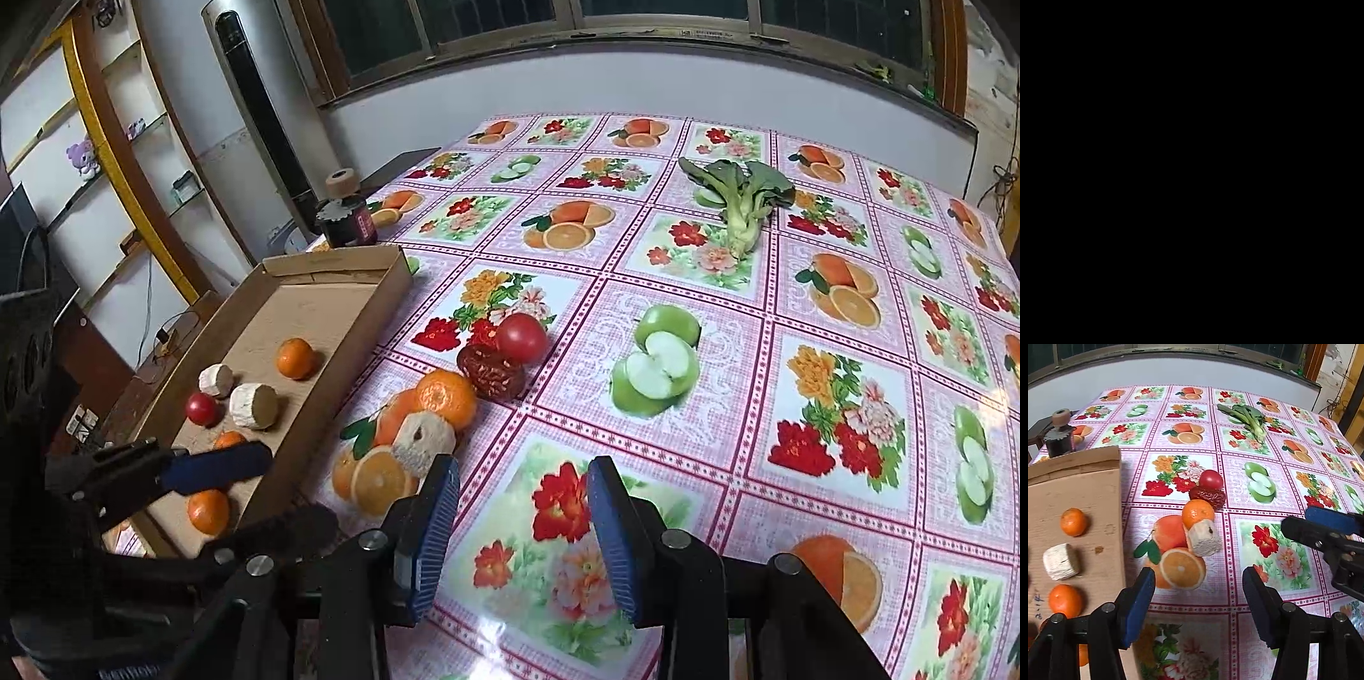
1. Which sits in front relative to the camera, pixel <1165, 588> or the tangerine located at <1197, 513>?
Pixel <1165, 588>.
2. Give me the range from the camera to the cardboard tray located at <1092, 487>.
234 millimetres.
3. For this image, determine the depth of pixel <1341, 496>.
289 millimetres.
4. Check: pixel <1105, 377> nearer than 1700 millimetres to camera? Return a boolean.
True
